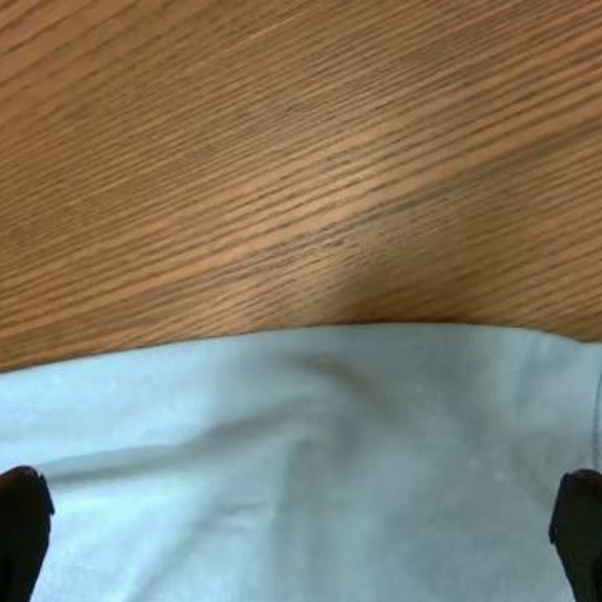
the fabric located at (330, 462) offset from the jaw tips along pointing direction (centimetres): 10.5
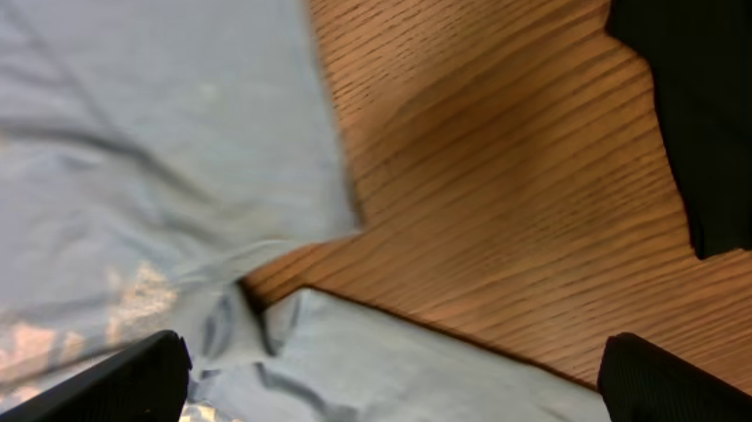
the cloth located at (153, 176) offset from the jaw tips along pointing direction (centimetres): 17.7
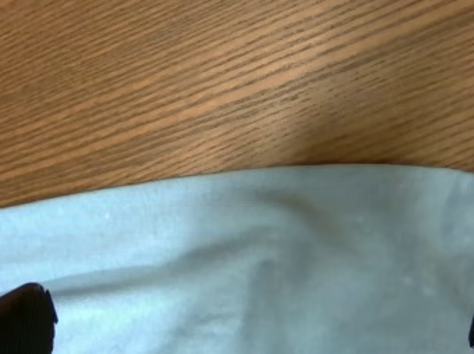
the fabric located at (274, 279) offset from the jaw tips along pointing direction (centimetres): 10.5
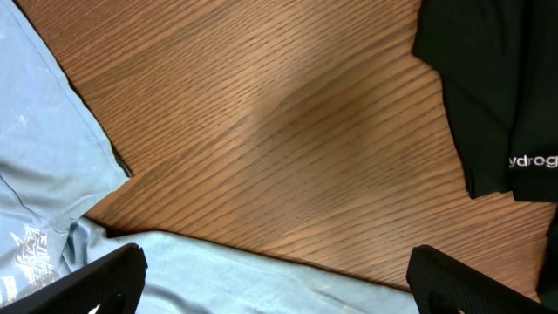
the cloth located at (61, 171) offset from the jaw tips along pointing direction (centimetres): 17.7
